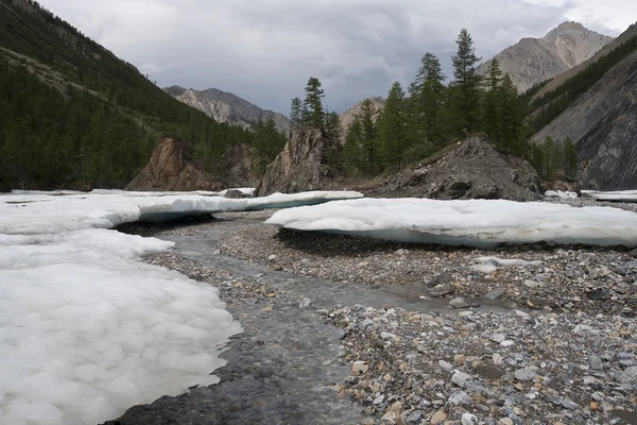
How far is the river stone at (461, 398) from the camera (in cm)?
404.3
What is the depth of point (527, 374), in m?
4.479
